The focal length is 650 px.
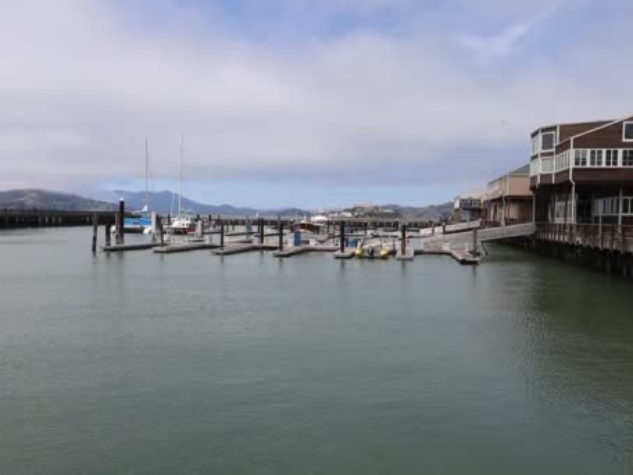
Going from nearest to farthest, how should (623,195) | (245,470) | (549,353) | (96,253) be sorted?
1. (245,470)
2. (549,353)
3. (623,195)
4. (96,253)

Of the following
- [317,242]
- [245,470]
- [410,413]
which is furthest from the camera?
[317,242]

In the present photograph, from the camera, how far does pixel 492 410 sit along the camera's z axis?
45.6ft

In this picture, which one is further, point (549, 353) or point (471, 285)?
point (471, 285)

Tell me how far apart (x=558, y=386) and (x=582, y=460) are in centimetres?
443

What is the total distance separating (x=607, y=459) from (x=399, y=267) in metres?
35.4

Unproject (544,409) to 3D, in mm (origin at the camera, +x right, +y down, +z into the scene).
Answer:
(4890, 3672, 13962)

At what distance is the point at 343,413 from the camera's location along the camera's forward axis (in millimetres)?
13598

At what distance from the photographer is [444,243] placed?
63.3 meters

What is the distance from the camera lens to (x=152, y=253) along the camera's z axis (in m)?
59.2

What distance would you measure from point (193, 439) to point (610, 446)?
300 inches

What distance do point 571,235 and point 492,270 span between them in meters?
5.63

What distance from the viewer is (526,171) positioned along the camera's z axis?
76.9 meters

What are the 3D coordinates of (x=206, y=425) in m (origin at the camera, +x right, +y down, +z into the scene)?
(-2.18, 3.71, 12.81)

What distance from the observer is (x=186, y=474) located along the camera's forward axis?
1069 cm

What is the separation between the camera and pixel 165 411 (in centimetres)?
1366

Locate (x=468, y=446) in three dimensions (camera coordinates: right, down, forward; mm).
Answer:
(2766, 3803, 11854)

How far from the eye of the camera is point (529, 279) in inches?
1507

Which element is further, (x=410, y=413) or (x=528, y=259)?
(x=528, y=259)

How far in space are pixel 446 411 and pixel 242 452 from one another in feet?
15.2

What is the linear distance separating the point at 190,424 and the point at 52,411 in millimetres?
3119

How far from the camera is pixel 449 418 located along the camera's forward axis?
1331cm

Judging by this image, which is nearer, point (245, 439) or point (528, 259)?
point (245, 439)
